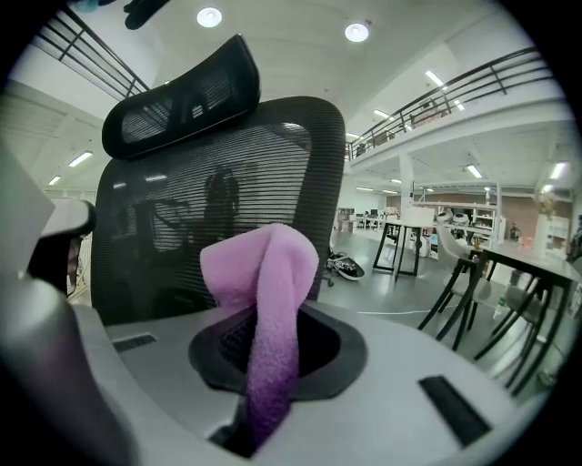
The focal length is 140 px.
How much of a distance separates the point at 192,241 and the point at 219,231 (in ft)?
0.12

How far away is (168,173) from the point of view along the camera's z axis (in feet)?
0.51

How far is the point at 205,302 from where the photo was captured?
0.13 metres

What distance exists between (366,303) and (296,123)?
1.42 meters

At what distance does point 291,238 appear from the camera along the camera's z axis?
96mm

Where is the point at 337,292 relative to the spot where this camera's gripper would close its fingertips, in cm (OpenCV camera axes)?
(52.3, 56.8, 116.2)

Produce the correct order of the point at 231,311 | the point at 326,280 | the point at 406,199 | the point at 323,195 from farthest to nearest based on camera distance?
1. the point at 406,199
2. the point at 326,280
3. the point at 323,195
4. the point at 231,311

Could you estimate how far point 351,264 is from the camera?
166.6 centimetres

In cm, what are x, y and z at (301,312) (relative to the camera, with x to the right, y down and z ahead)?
(1.0, 5.3, 8.1)

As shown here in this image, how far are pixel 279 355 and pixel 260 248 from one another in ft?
0.24

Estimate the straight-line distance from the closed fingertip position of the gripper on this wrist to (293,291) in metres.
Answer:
0.03

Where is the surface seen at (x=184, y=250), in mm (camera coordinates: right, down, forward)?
(-116, 23, 135)

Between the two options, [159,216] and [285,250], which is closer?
[285,250]

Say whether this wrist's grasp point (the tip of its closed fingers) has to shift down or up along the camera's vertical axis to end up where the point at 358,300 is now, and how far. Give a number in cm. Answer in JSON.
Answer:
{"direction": "down", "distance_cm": 60.1}

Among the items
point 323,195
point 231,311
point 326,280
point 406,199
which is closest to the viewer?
point 231,311

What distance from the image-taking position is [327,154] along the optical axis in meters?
0.12

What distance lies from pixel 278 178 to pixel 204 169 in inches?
3.78

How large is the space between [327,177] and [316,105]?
0.09 metres

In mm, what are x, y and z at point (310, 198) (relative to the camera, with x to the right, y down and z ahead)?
(21, -28, 118)

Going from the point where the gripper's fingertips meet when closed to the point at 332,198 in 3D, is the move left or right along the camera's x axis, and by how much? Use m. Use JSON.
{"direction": "right", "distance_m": 0.047}

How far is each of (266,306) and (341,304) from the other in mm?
1283

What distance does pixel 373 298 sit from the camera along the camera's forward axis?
114.1 centimetres

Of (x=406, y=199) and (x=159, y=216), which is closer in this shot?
(x=159, y=216)

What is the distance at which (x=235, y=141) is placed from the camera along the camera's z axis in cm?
13.9

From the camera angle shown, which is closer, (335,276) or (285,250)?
(285,250)

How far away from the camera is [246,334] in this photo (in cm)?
7.3

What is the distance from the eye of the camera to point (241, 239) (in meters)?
0.10
